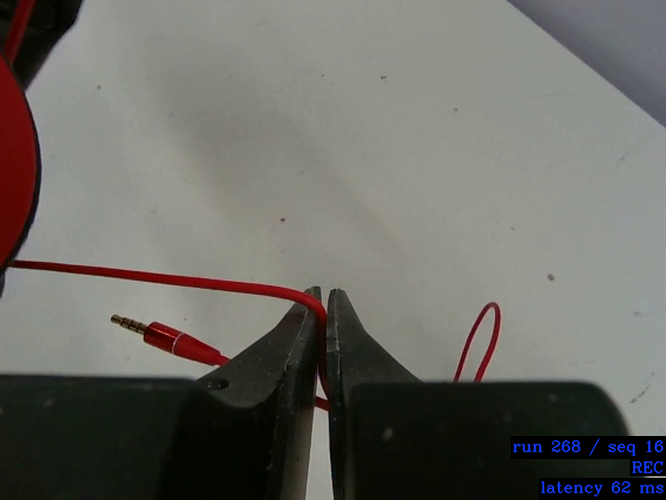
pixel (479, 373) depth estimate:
36.2 centimetres
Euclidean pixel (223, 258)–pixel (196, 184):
9.3 centimetres
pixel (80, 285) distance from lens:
42.2 centimetres
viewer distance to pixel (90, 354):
39.1 centimetres
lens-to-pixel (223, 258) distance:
42.6 centimetres
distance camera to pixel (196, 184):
46.7 centimetres
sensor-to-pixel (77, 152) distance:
49.7 centimetres
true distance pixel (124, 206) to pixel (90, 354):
14.7 centimetres
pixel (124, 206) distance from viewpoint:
45.9 centimetres
